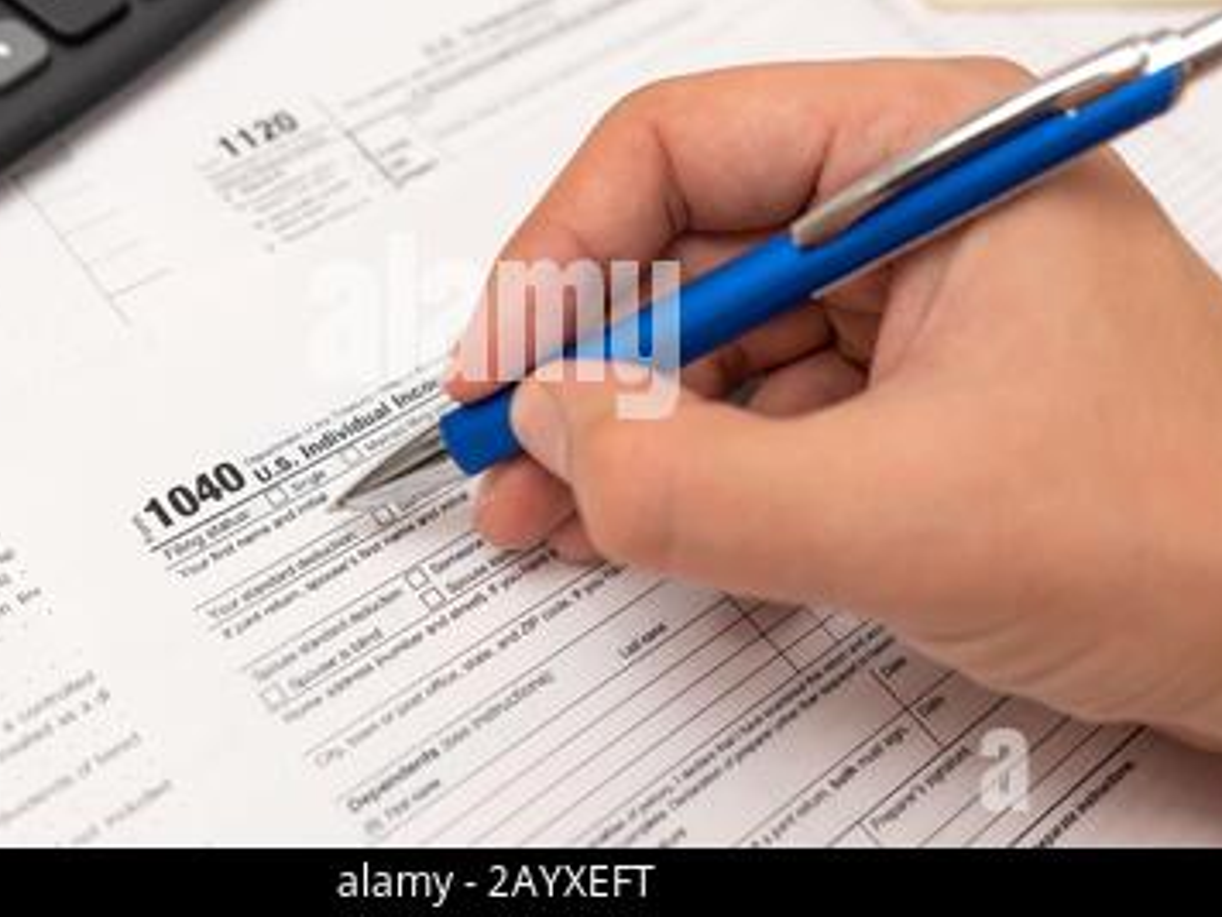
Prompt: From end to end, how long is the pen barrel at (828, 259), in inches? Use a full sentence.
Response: The physical length of the pen barrel at (828, 259) comes to roughly 4.0 inches.

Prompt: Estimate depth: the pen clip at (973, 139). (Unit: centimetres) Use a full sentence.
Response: Along the camera's viewing axis, the pen clip at (973, 139) is 30.9 centimetres out.

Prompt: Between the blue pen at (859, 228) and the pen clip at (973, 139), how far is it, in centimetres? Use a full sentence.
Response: The straight-line distance between the pen clip at (973, 139) and the blue pen at (859, 228) is 1.8 centimetres.

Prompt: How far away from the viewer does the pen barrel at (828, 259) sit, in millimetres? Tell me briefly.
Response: The depth of the pen barrel at (828, 259) is 313 millimetres.

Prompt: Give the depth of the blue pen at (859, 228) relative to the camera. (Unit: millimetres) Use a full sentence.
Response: The blue pen at (859, 228) lies at roughly 311 millimetres from the camera.

